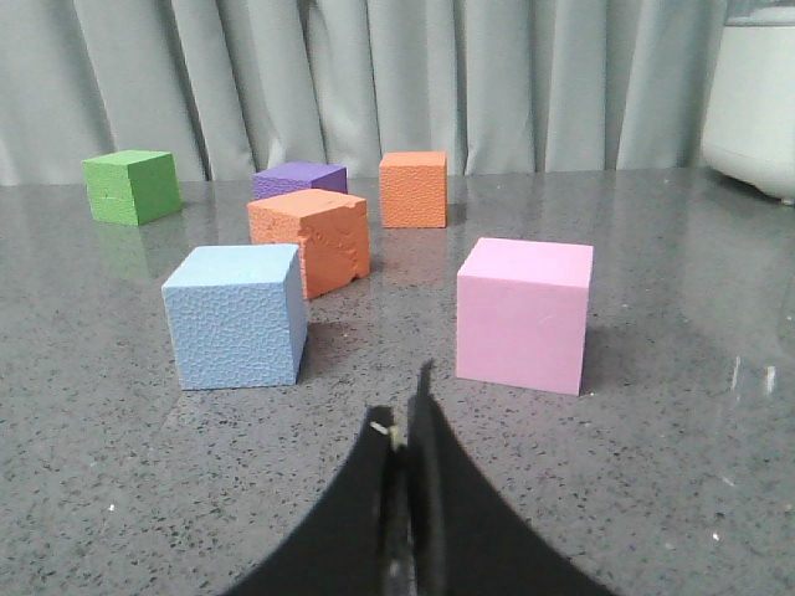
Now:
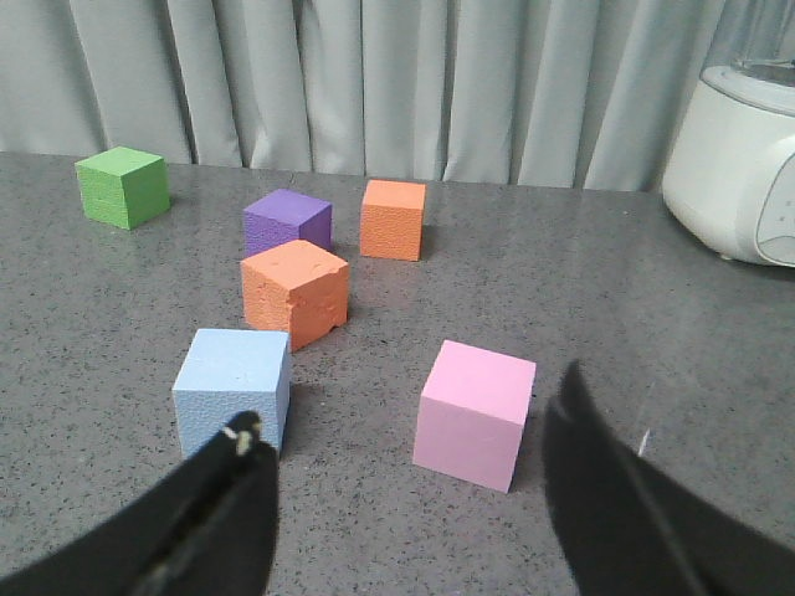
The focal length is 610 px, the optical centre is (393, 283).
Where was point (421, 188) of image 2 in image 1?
[442, 154]
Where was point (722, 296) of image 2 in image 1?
[793, 229]
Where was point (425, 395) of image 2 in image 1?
[462, 274]
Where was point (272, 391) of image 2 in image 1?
[279, 283]
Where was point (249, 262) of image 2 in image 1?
[256, 204]
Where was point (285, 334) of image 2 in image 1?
[295, 247]
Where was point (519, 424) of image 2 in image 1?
[583, 291]
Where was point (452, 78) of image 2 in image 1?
[465, 65]
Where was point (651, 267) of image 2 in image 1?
[706, 215]
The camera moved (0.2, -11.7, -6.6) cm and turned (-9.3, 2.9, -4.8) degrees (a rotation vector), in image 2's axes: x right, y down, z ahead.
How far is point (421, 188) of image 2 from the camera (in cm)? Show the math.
In image 1: (442, 154)
Lens distortion: small
With the camera's turn undone = (442, 154) rotated by (9.3, -2.9, 4.8) degrees = (428, 50)
Parallax in y = 50 − 188 = -138 px
Pixels from centre = 50 − 283 = -233 px
Depth = (focal length × move down − pixels from centre × move ahead) ÷ parallax = (610 × (-11.7) − (-233) × (-6.6)) ÷ (-138) = (-7137 − 1537.8) ÷ (-138) = -8674.8 ÷ (-138) = 62.9 cm
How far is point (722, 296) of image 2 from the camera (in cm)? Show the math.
In image 1: (793, 229)
Lens distortion: small
With the camera's turn undone = (793, 229) rotated by (9.3, -2.9, 4.8) degrees = (766, 163)
Parallax in y = 163 − 296 = -133 px
Pixels from centre = 163 − 283 = -120 px
Depth = (focal length × move down − pixels from centre × move ahead) ÷ parallax = (610 × (-11.7) − (-120) × (-6.6)) ÷ (-133) = (-7137 − 792) ÷ (-133) = -7929 ÷ (-133) = 59.6 cm
